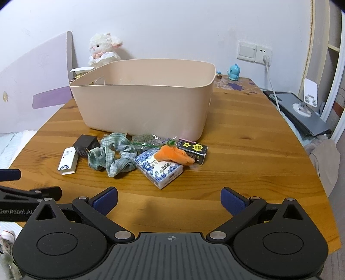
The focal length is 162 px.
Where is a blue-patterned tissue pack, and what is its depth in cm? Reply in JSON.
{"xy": [160, 169], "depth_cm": 23.2}
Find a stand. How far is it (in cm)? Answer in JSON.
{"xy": [302, 110], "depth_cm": 49.8}
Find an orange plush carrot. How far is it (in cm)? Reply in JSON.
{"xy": [173, 156], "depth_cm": 23.1}
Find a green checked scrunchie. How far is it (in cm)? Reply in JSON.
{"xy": [112, 155], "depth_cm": 23.6}
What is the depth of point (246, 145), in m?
0.301
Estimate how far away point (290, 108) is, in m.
0.513
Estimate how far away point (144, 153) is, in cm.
25.8
